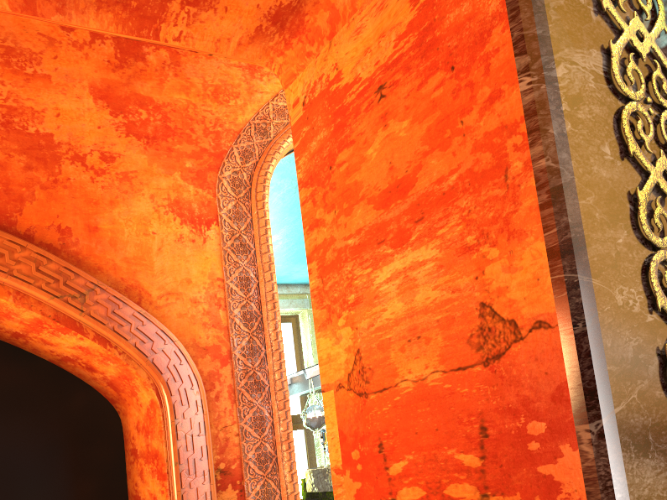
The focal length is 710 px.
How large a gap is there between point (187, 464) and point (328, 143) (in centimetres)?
244

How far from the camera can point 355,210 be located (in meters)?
2.06

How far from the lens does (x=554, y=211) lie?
53.5 inches

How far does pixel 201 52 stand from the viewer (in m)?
2.40

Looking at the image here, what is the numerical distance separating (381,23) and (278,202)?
7.12m

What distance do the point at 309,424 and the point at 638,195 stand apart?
332 inches

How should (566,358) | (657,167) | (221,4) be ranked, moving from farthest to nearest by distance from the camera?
(221,4) > (657,167) > (566,358)

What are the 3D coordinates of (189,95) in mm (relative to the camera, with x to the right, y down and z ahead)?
(-831, -904, 4710)

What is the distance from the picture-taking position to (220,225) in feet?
14.9

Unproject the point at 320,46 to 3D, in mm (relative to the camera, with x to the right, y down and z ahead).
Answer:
(-40, -594, 2246)

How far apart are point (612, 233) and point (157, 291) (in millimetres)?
3269

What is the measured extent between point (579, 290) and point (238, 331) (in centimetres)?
325

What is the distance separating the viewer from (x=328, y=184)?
2.21m

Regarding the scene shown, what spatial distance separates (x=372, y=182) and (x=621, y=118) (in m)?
0.71

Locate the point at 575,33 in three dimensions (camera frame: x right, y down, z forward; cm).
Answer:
(50, -47, 150)

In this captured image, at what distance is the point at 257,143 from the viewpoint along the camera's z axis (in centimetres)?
479

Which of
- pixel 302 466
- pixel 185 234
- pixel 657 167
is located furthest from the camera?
pixel 302 466

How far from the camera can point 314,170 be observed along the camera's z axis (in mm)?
2296

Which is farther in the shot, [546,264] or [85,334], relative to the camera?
[85,334]

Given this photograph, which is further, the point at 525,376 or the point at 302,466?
the point at 302,466

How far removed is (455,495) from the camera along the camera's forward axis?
1.60 metres

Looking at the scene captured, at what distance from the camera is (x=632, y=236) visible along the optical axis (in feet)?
4.64
